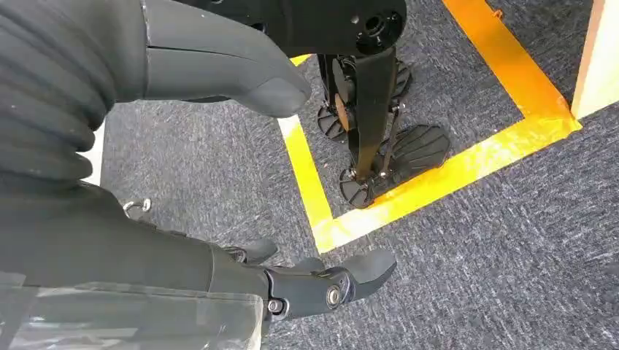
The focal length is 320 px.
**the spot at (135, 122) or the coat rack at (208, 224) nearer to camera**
no coat rack in view

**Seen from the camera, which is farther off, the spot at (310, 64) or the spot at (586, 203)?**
spot at (310, 64)

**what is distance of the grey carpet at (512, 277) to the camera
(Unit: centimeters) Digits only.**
50

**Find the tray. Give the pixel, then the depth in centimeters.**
no tray visible

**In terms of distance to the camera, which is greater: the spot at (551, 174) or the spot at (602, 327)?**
spot at (551, 174)

